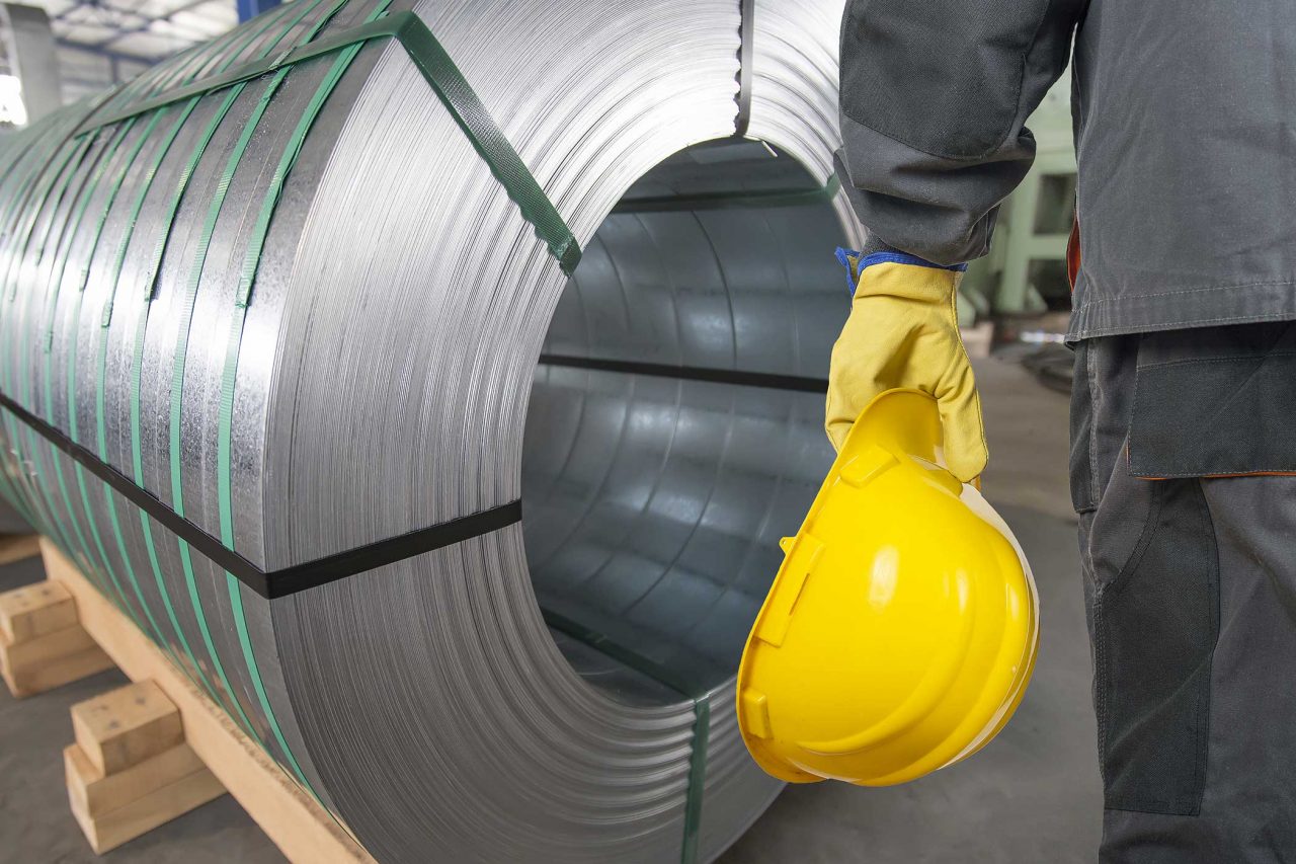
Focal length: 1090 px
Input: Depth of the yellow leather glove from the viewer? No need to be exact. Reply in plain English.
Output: Seen from the camera, the yellow leather glove lies at a depth of 69 centimetres.
